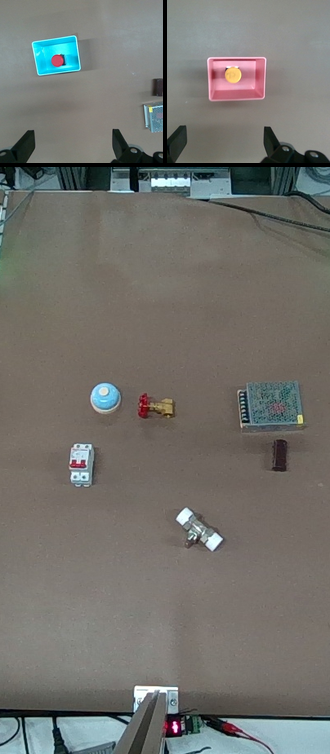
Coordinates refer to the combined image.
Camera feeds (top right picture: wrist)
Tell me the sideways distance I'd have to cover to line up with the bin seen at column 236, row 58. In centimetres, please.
1.5 cm right
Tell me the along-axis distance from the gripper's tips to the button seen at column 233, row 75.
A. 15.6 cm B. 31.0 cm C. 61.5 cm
A
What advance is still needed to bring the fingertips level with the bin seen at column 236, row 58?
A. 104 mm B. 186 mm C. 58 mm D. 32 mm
B
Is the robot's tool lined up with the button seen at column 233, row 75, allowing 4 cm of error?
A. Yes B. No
B
